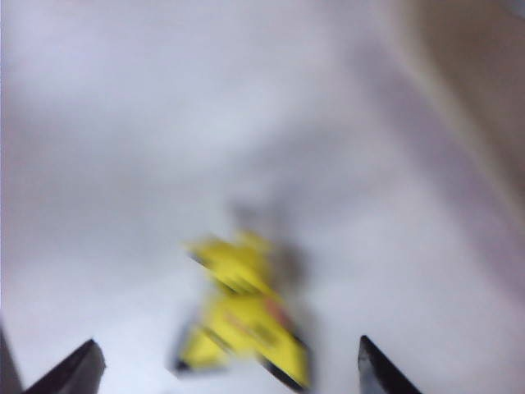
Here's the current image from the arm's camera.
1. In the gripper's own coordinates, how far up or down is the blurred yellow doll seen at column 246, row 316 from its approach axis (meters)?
down 0.038 m
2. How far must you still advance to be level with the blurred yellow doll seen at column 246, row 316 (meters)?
about 0.041 m
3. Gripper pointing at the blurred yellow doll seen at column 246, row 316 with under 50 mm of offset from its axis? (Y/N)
Y
